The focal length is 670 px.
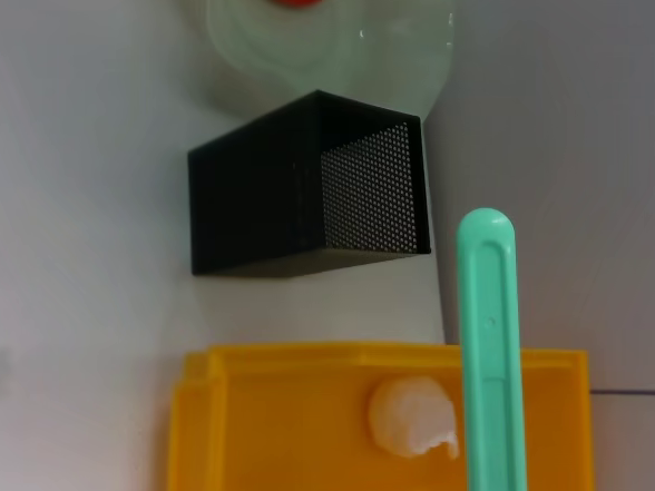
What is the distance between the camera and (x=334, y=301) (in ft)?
1.437

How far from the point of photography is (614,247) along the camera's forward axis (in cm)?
41.8

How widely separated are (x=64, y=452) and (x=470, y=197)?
1.051ft

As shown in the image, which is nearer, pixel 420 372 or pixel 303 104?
pixel 303 104

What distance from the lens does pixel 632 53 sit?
1.339 ft

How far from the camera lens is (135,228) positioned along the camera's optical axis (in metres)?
0.353

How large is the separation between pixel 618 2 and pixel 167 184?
0.292 m

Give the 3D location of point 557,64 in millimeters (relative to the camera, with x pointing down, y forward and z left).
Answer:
(-119, 445, -151)

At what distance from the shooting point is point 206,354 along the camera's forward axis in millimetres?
311

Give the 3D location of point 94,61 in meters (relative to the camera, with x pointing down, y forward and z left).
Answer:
(-0.095, 0.352, 0.121)

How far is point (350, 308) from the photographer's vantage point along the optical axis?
1.464 ft

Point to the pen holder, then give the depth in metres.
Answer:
[312, 186], 0.292 metres

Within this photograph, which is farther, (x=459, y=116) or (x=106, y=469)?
(x=459, y=116)

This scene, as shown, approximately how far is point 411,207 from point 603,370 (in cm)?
18.0

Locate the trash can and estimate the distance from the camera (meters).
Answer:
[301,420], 0.402 meters

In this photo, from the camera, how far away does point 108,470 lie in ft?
1.066

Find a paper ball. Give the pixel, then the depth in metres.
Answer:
(413, 415), 0.403 metres

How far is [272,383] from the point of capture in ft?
1.283

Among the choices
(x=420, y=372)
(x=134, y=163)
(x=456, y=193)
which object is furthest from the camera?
(x=456, y=193)

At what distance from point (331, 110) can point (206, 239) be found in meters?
0.103
